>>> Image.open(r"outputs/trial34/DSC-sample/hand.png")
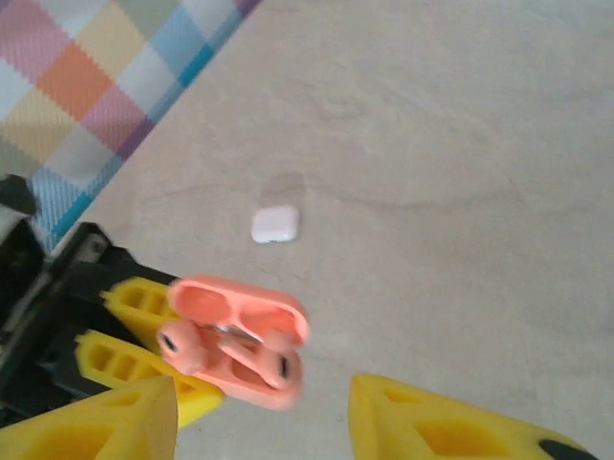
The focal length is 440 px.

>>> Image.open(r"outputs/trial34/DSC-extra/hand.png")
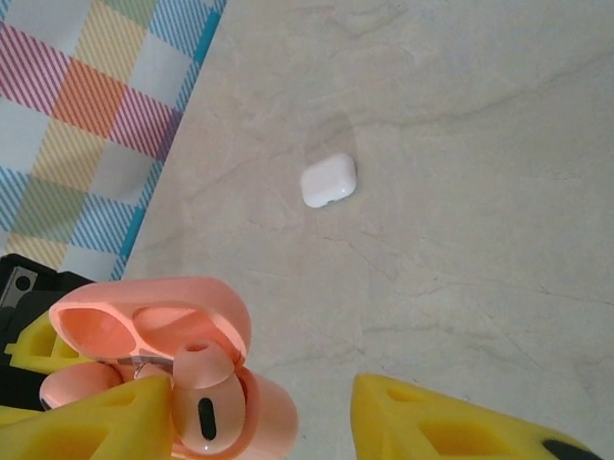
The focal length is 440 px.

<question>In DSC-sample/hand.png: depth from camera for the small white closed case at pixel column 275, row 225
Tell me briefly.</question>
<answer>Depth: 51 centimeters.</answer>
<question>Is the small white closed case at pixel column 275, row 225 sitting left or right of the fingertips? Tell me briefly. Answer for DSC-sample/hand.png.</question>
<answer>Looks like right.</answer>
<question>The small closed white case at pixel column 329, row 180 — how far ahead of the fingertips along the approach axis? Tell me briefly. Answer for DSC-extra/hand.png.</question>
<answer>33 centimeters from the fingertips.</answer>
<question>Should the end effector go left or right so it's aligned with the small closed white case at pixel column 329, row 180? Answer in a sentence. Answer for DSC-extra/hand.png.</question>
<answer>I'm going with right.</answer>
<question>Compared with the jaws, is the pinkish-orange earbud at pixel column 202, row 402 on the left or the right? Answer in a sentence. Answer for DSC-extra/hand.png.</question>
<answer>For the pinkish-orange earbud at pixel column 202, row 402, it's left.</answer>
